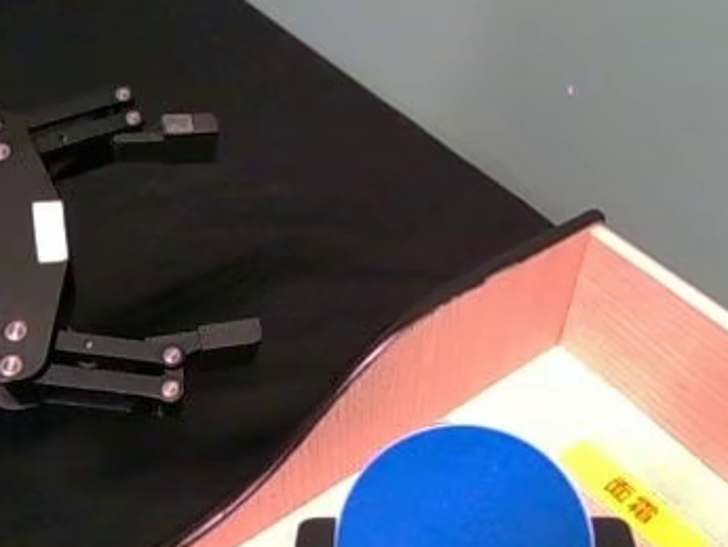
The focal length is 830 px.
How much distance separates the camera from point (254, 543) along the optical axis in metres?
0.234

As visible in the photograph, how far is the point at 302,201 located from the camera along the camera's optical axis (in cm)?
49.1

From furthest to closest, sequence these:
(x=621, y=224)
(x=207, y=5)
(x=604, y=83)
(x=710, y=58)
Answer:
1. (x=207, y=5)
2. (x=621, y=224)
3. (x=604, y=83)
4. (x=710, y=58)

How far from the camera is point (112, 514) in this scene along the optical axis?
334mm

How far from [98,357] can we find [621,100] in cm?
29.4

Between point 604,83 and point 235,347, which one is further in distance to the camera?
point 604,83

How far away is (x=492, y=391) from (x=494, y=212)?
22.8 cm

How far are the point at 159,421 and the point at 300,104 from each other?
0.895 feet

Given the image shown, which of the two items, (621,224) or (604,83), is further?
(621,224)

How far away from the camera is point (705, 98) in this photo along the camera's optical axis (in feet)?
1.234

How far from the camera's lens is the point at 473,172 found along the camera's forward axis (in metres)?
0.520

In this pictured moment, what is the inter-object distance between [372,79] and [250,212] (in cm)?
16.5

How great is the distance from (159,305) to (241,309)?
41mm

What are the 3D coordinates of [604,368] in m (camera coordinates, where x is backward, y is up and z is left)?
(-0.278, -0.032, -0.082)

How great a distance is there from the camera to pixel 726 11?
1.151ft

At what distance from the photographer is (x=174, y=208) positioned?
1.581 feet

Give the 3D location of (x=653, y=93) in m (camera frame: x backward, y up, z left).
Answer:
(-0.399, 0.088, -0.142)

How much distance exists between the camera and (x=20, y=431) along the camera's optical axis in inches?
14.27

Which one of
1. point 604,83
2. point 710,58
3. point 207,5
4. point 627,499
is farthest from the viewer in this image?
point 207,5

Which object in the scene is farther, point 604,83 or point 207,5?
point 207,5

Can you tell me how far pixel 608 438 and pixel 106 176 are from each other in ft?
1.145

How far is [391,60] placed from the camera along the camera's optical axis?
0.562 metres

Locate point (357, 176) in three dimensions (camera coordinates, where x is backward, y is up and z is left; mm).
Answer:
(-512, 59, 3)
